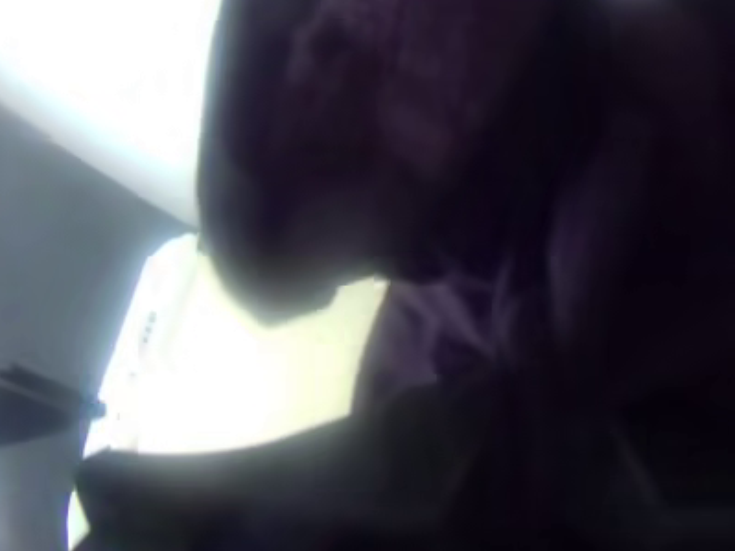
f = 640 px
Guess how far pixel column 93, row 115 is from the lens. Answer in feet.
roughly 3.9 ft
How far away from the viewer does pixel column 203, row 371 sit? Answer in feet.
roughly 2.2 ft
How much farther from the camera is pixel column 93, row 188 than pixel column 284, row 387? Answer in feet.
roughly 3.8 ft
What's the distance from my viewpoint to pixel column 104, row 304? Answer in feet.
roughly 5.4 ft
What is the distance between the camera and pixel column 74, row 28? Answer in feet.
roughly 2.8 ft
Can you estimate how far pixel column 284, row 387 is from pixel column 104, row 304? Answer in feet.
roughly 4.3 ft
